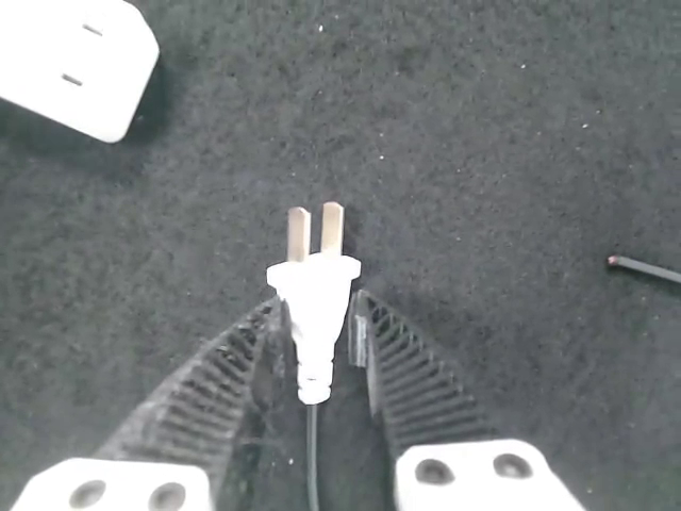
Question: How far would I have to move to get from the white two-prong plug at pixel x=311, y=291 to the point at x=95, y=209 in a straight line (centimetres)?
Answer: 5.9 cm

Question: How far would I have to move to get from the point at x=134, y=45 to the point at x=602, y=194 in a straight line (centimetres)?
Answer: 12.7 cm

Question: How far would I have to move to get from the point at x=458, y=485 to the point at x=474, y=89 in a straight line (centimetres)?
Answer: 10.1 cm

